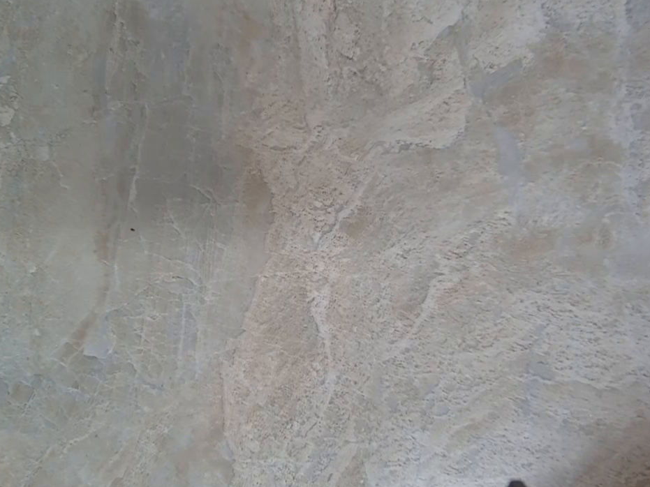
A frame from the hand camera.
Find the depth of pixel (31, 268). approx. 0.205 metres
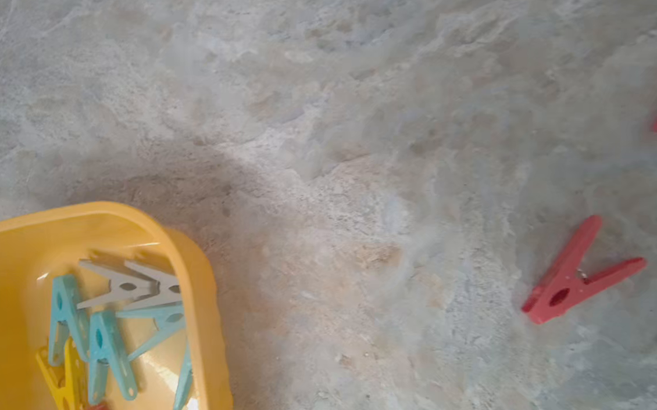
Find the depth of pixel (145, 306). approx. 0.225 metres
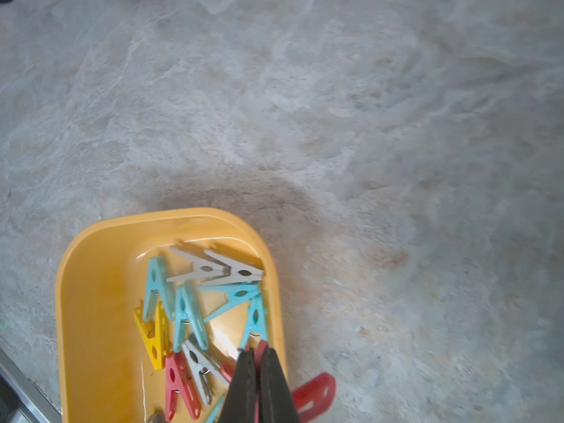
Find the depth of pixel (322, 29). approx. 0.221 metres
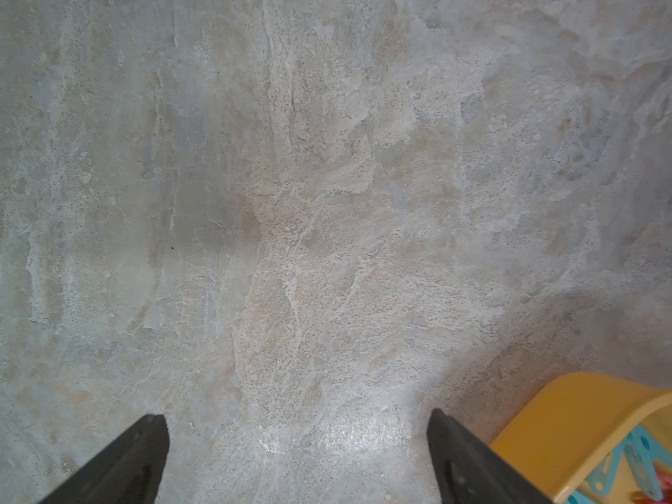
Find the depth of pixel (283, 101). approx. 0.204 metres
